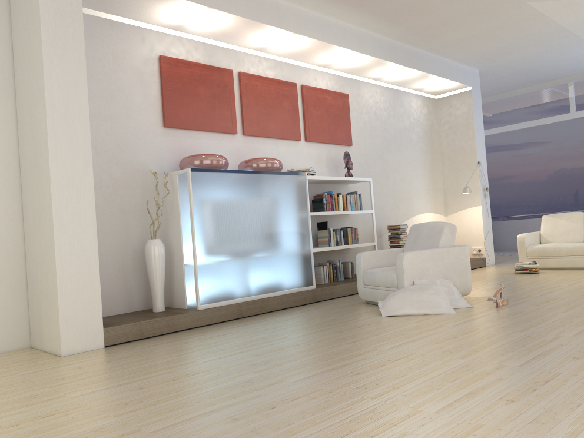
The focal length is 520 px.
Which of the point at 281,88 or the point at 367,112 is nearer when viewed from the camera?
the point at 281,88

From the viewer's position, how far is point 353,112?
809cm

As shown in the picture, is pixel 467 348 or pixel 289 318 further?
pixel 289 318

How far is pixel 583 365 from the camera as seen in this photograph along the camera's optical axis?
288cm

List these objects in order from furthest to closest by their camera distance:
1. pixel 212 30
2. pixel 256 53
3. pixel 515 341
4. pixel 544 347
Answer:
1. pixel 256 53
2. pixel 212 30
3. pixel 515 341
4. pixel 544 347

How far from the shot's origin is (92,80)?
5.20m

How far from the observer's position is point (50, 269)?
4239 mm

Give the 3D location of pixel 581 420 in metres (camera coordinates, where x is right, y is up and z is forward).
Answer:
(1.17, -0.82, 2.11)

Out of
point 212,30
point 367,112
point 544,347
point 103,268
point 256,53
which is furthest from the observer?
point 367,112

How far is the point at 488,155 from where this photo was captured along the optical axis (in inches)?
611

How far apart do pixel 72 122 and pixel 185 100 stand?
1.79 m

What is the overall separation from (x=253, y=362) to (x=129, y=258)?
240 cm

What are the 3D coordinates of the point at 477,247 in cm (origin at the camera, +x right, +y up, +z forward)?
(334, -51, 939)

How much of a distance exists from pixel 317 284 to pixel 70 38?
3.97 metres

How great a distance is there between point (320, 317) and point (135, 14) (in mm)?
3650

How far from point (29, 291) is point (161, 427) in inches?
112

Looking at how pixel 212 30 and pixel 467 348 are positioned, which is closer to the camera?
pixel 467 348

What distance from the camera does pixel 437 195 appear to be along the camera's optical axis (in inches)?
381

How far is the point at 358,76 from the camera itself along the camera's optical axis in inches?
324

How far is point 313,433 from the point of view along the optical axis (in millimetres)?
2182

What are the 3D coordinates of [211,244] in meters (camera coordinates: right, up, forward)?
(-0.81, -0.26, 5.24)

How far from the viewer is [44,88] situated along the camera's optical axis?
4.19 metres

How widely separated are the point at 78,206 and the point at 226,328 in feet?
5.62
